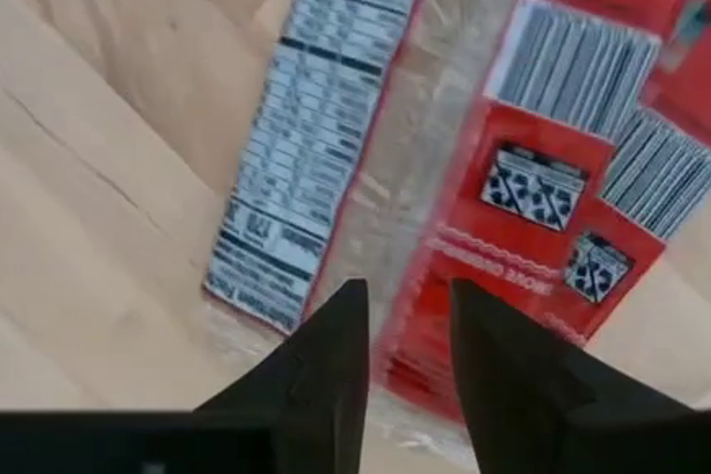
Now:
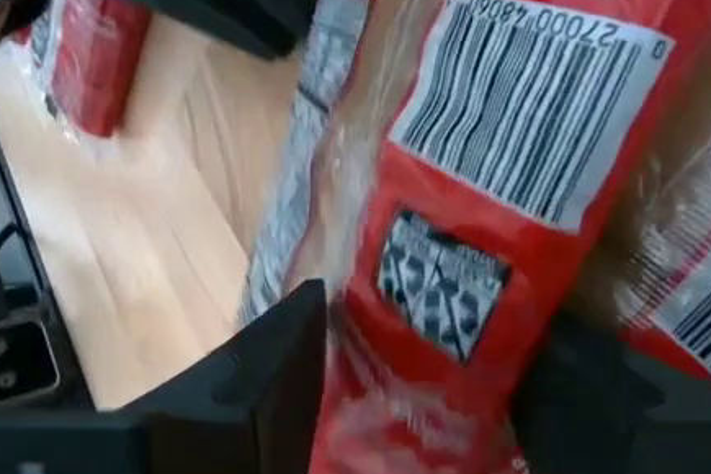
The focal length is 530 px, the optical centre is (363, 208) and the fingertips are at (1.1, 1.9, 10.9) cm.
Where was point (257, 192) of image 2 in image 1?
[146, 41]
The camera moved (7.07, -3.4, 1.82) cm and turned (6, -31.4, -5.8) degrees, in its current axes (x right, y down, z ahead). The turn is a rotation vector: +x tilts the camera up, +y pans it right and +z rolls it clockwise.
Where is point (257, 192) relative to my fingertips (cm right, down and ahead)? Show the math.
In image 1: (146, 41)
Lens distortion: small
Corrected for the turn = (146, 41) rotated by (-6, 31.4, 5.8) degrees = (463, 104)
Parallax in x = 463 - 257 = 206 px
Pixels from centre = 463 - 363 = 100 px
Depth = (focal length · move right - pixels from centre · move ahead) / parallax = (530 · 7.07 - 100 · 1.82) / 206 = (3747.1 - 182) / 206 = 3565.1 / 206 = 17.3 cm
Right of the camera = (x - centre x) · depth / focal length = (257 - 363) · 17.3 / 530 = -3.5 cm
Down from the camera = (y - centre y) · depth / focal length = (192 - 208) · 17.3 / 530 = -0.5 cm
Offset = (right, down, depth) - fingertips = (-3.5, -0.5, 17.3) - (1.1, 1.9, 10.9) = (-4.6, -2.4, 6.4) cm
Between the fingers? no
